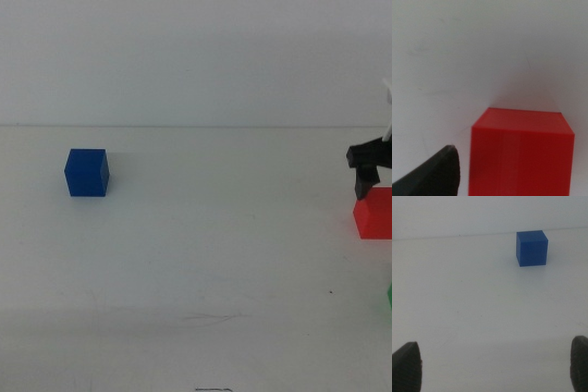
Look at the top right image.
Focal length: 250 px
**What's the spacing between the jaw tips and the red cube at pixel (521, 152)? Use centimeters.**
0.8 cm

